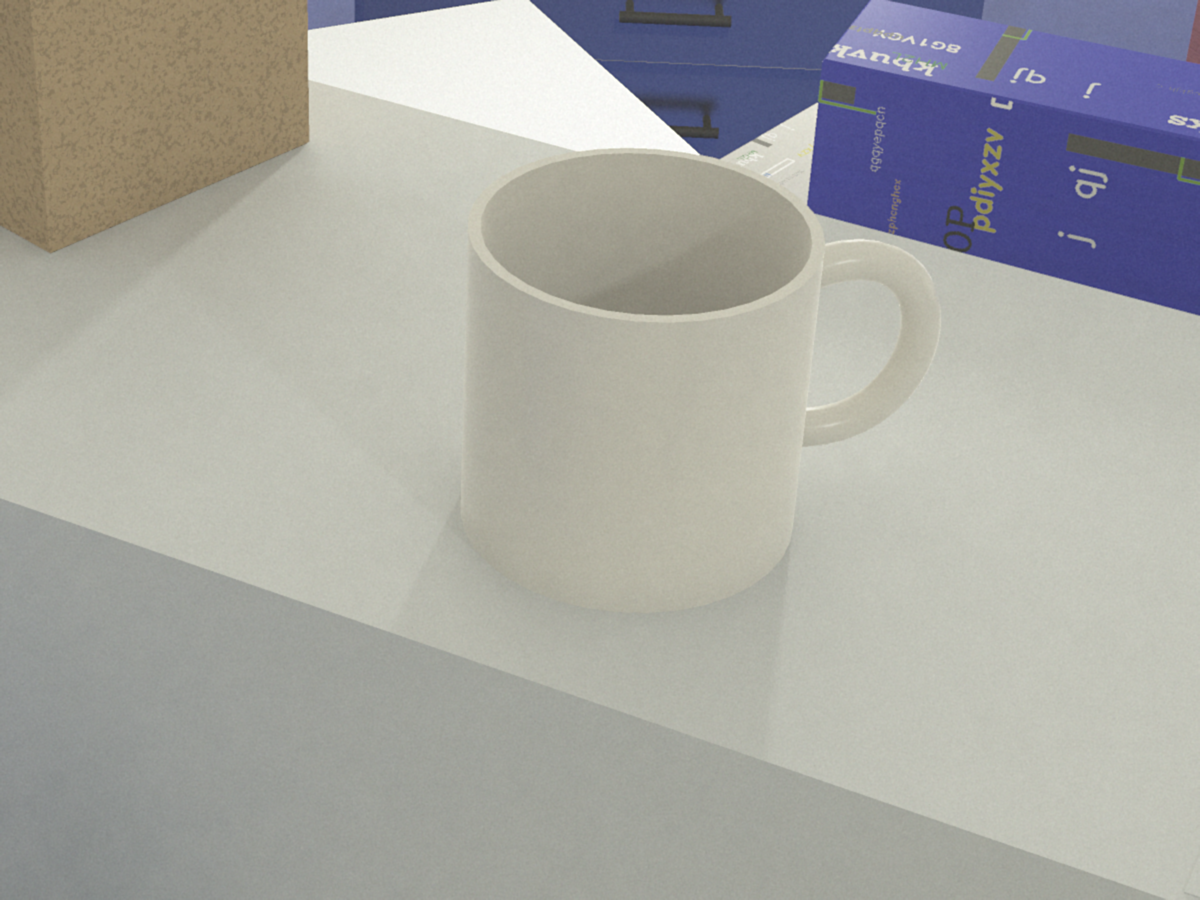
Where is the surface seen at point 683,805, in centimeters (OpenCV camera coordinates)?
(1.9, 8.1, 58.1)

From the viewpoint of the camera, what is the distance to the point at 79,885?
2.283 feet

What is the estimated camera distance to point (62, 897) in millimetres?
702

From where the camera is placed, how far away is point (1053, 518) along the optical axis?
64.8 cm

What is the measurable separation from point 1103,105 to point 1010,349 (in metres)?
0.12

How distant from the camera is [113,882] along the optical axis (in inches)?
27.11

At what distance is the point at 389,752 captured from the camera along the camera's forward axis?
0.61 metres

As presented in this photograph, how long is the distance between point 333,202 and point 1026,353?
212 millimetres

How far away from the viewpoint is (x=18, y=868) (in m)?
0.70

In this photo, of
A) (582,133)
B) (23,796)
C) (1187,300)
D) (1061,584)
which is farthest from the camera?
(582,133)

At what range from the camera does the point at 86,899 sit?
2.289 feet

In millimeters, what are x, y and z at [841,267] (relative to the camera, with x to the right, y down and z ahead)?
(58, -44, 611)

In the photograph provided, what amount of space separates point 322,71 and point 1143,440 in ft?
2.83

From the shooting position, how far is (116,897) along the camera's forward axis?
2.268 ft

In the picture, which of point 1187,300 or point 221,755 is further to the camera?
point 1187,300

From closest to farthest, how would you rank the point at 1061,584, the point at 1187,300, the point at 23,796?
the point at 1061,584 → the point at 23,796 → the point at 1187,300

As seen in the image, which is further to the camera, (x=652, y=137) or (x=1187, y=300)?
(x=652, y=137)

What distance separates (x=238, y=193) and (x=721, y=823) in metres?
0.28

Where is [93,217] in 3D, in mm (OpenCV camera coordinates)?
(-147, -67, 738)

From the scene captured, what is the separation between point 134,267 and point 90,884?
174 millimetres

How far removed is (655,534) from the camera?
0.59 m

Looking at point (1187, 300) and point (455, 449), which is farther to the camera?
point (1187, 300)

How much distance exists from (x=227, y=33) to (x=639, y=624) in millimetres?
251
